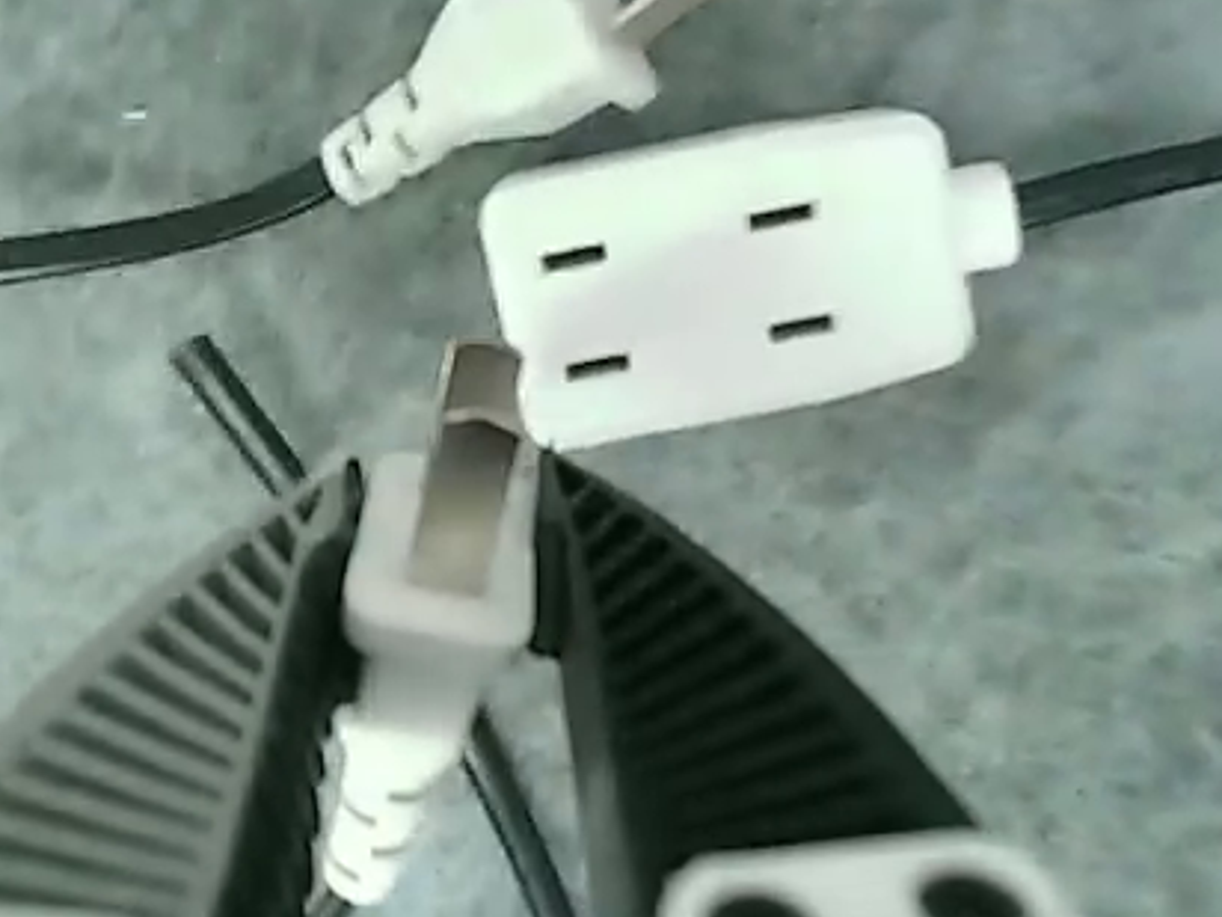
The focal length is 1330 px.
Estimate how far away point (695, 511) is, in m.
0.171
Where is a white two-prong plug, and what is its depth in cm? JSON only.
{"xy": [434, 559], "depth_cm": 10.9}
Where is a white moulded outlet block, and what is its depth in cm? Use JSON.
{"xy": [731, 274], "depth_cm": 14.5}
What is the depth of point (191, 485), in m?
0.180
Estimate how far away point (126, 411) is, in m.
0.178
